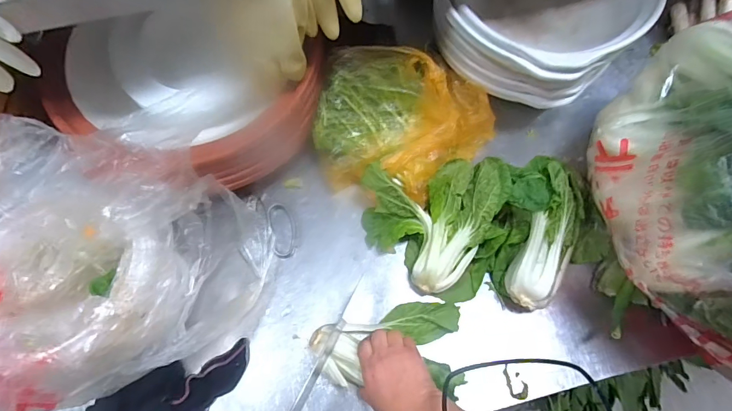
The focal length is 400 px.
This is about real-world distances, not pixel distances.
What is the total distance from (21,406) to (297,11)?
1.658 ft

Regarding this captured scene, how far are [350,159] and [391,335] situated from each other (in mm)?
250

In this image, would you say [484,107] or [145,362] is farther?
[484,107]

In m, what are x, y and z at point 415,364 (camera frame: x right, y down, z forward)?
(0.060, 0.194, 0.484)

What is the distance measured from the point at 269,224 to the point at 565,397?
59.2cm

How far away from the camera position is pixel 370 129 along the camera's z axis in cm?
59.0

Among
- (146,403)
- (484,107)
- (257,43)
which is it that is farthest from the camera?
(484,107)

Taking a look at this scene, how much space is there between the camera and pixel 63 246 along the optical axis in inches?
19.26

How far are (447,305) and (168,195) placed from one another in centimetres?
38.9

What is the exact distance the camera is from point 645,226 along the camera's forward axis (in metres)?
0.418

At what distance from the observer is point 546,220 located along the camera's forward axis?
0.518m

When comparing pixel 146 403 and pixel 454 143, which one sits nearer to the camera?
pixel 146 403

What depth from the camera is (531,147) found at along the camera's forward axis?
67.1 centimetres

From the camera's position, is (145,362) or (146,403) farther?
(146,403)

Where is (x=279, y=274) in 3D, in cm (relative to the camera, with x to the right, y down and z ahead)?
(-13.3, 10.6, 61.1)

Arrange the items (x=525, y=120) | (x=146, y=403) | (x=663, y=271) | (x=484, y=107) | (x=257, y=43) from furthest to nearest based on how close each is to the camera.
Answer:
(x=525, y=120), (x=484, y=107), (x=146, y=403), (x=257, y=43), (x=663, y=271)

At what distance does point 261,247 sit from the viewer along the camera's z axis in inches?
23.75

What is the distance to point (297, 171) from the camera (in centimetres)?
64.8

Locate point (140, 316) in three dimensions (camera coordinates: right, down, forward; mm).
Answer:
(-246, 121, 435)

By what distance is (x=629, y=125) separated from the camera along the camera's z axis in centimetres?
50.4

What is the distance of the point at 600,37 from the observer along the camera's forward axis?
58.9 cm

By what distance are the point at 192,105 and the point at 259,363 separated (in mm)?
357

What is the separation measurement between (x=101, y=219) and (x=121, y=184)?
0.053 metres
